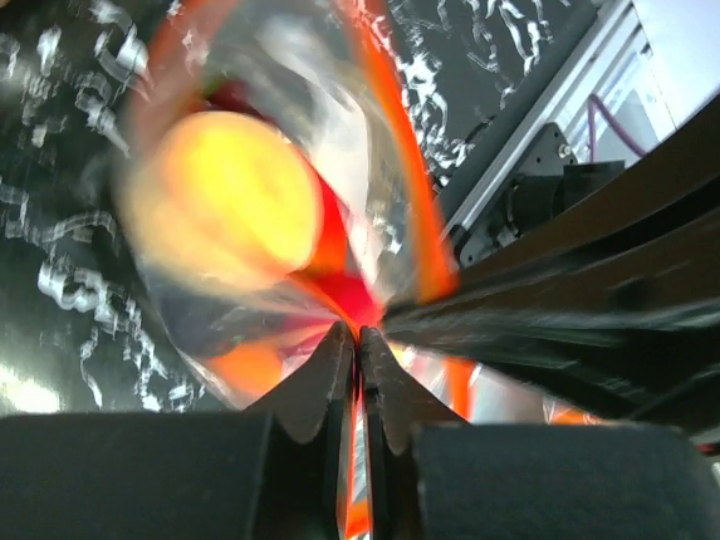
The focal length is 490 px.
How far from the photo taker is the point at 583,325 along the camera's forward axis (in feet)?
0.384

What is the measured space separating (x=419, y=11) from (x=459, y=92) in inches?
3.21

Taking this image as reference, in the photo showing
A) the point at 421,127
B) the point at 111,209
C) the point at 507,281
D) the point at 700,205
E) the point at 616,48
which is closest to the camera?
the point at 700,205

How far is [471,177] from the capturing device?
49.7 cm

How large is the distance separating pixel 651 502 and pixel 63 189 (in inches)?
14.08

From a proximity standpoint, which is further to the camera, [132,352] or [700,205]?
[132,352]

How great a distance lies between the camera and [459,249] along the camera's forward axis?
1.596 feet

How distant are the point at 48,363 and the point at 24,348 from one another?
0.056 ft

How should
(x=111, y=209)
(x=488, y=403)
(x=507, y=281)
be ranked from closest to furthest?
(x=507, y=281), (x=111, y=209), (x=488, y=403)

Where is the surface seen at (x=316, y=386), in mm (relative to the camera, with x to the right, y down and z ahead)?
(-8, 22, 95)

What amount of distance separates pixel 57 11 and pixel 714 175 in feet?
1.175

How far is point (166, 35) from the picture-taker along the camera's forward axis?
0.334 metres

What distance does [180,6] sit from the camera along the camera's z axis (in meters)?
0.336

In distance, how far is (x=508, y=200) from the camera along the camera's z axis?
504mm

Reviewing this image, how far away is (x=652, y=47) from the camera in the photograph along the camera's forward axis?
627 millimetres

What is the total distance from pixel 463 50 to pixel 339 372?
0.444 metres

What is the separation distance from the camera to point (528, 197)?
1.584ft

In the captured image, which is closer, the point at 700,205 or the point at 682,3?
the point at 700,205

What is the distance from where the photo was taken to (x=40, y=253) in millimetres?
311

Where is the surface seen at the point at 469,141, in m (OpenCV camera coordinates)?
(0.109, -0.128, 0.486)

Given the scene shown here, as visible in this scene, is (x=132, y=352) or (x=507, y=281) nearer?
(x=507, y=281)

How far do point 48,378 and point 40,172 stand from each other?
0.438 ft

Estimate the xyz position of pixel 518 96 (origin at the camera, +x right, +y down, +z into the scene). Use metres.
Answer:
(0.168, -0.185, 0.517)
